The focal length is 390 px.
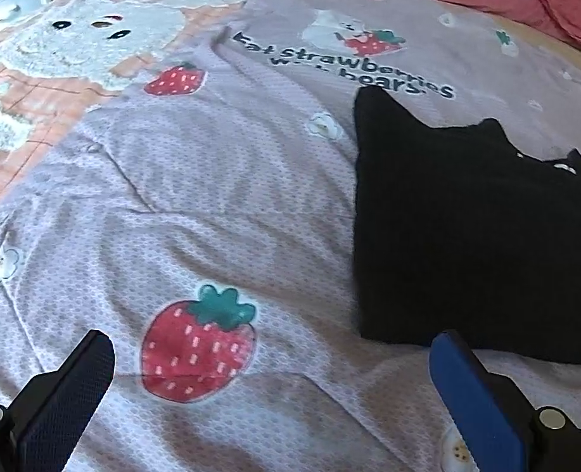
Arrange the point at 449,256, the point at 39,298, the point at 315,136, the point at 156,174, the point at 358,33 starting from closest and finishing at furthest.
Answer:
1. the point at 39,298
2. the point at 449,256
3. the point at 156,174
4. the point at 315,136
5. the point at 358,33

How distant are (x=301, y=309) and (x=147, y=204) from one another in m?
0.131

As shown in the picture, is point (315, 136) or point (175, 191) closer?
point (175, 191)

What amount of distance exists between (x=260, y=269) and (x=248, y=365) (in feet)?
0.207

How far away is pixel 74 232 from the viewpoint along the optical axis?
22.9 cm

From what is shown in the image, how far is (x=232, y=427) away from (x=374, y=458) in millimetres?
71

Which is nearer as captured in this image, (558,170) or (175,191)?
(175,191)

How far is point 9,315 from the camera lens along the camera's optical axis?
18.5cm

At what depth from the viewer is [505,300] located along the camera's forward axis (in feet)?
0.753

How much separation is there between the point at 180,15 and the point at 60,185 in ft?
1.185

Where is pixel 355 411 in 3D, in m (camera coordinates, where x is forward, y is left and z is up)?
(0.176, -0.033, -0.086)

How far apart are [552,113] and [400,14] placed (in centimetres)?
29.7

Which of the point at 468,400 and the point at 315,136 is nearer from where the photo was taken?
the point at 468,400

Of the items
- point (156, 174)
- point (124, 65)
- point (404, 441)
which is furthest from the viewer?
point (124, 65)

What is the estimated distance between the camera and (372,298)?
21.3cm

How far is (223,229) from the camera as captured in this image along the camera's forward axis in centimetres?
24.9

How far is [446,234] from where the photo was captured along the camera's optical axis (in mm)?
256

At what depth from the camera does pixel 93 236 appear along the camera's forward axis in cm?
22.9

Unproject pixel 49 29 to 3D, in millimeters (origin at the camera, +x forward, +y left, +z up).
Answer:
(422, 342, 296)

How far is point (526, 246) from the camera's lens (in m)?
0.263

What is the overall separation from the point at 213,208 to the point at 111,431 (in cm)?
15.9

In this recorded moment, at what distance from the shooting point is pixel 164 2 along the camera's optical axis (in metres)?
0.523

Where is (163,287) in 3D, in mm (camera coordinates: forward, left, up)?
(212, 72, -30)
